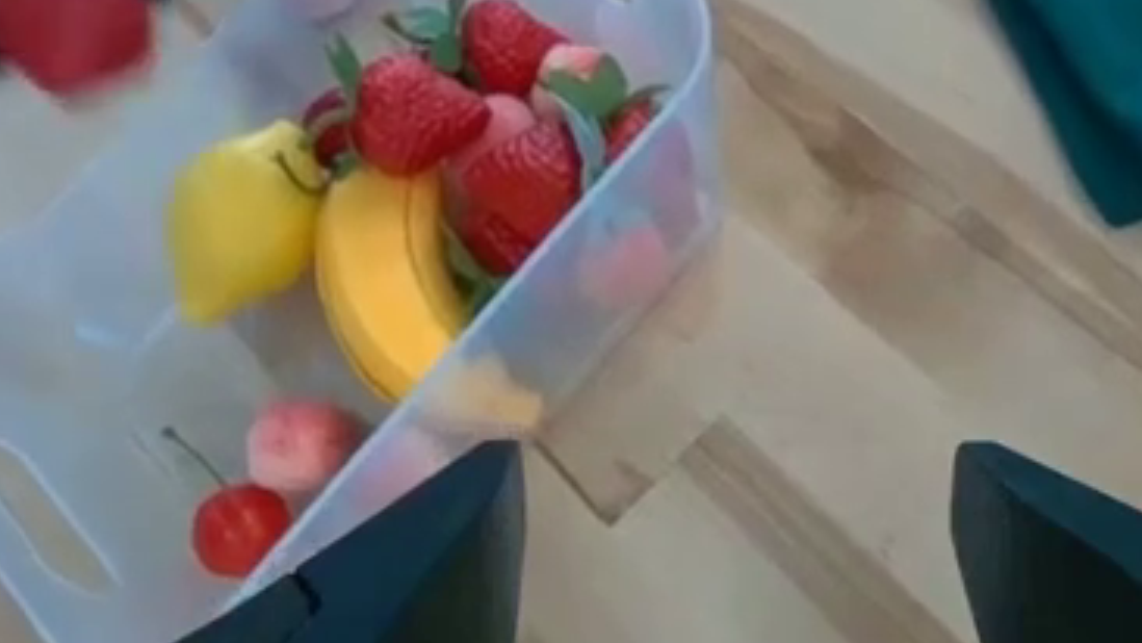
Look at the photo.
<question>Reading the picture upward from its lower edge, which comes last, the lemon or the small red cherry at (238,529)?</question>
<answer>the lemon</answer>
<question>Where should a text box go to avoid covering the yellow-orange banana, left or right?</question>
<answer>right</answer>
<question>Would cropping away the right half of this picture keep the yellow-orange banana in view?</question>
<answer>yes</answer>
